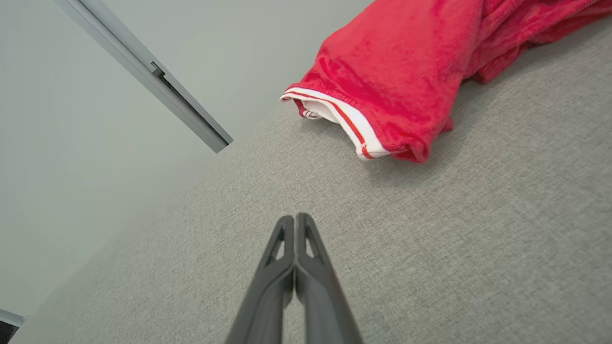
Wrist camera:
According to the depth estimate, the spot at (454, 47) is 17 cm from the camera.
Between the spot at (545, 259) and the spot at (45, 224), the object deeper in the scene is the spot at (45, 224).
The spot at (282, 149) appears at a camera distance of 31 cm.
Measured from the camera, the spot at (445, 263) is 14 cm away.
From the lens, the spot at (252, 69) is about 72 cm away.
